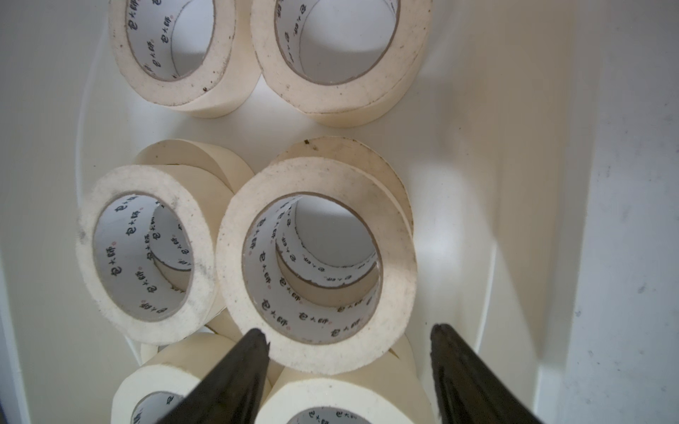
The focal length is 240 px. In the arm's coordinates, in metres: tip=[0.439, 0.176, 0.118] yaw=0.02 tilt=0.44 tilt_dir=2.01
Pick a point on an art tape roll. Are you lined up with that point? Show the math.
Art tape roll: at (180, 43)
Where the gripper would land: (362, 280)
Offset right in the image ≈ -0.162 m
Offset up in the image ≈ 0.174 m
Image right, in the arm's axes = (cos(yaw), sin(yaw)) = (cos(0.02), sin(0.02)) = (1.000, 0.020)
Image up, in the arm's axes = (-sin(yaw), cos(yaw)) = (-0.020, 1.000)
Move = offset right * image right + offset up * image up = -0.162 * (1.000, 0.020) + 0.174 * (-0.020, 1.000) = (-0.165, 0.171) m
Target = tip + move = (0.439, 0.176) + (-0.165, 0.171) = (0.274, 0.347) m
Length of the move = sqrt((-0.165)^2 + 0.171^2) = 0.238 m
Lined up (within 0.02 m)? 0.238 >= 0.02, so no
